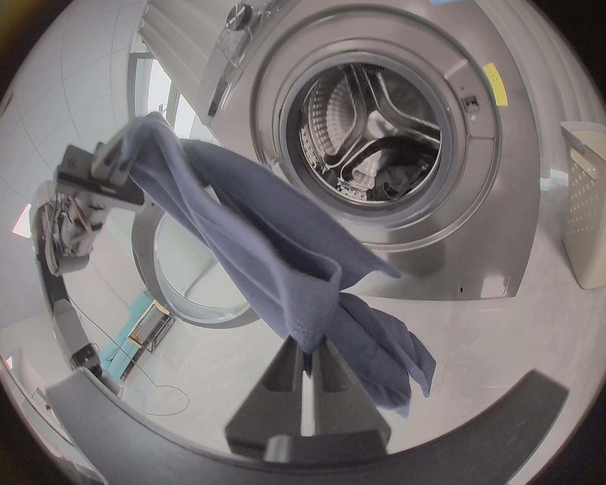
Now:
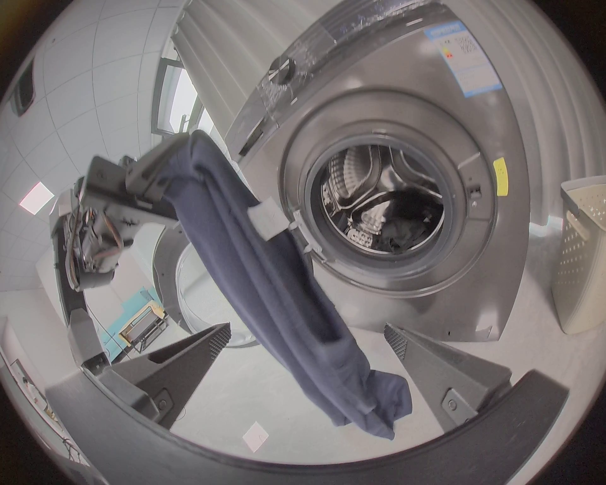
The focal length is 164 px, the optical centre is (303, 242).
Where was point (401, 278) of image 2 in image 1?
[401, 226]
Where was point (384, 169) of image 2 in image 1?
[370, 116]
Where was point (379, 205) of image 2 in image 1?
[370, 157]
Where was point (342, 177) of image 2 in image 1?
[326, 130]
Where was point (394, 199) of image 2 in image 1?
[386, 148]
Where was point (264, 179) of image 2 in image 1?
[235, 135]
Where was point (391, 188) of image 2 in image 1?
[381, 136]
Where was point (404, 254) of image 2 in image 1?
[402, 199]
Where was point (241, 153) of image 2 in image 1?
[210, 114]
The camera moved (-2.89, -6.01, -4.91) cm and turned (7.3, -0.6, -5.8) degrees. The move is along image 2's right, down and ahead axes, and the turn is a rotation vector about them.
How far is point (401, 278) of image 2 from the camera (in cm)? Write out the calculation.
Match in image 1: (401, 226)
Lens distortion: too large to triangulate
Depth by eye: about 34.4 cm
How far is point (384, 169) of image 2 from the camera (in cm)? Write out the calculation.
Match in image 1: (370, 116)
Lens distortion: too large to triangulate
Depth by eye: about 47.6 cm
